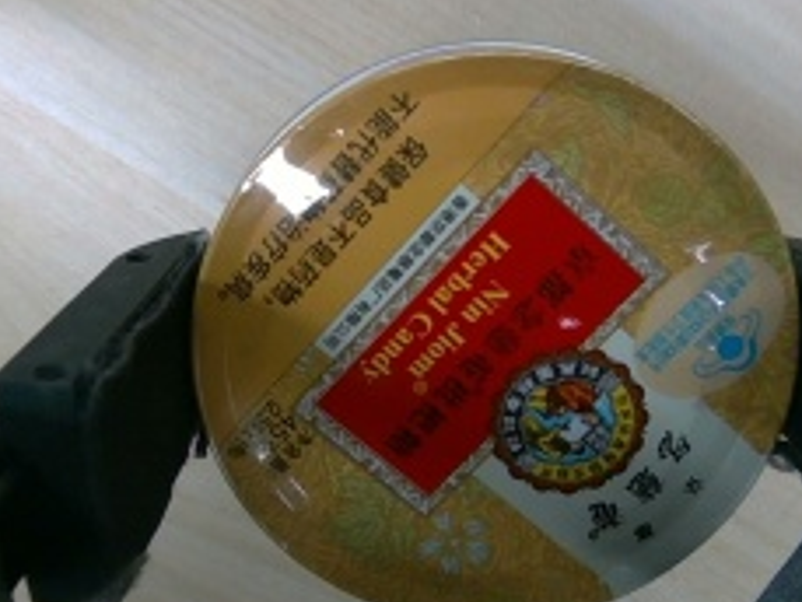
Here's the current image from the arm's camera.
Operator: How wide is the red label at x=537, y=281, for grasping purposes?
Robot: I'd say 13 mm.
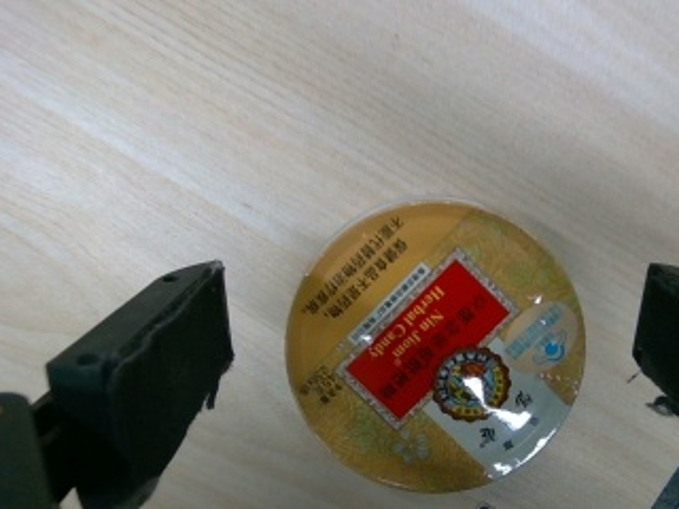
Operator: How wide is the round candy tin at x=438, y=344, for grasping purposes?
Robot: I'd say 67 mm.
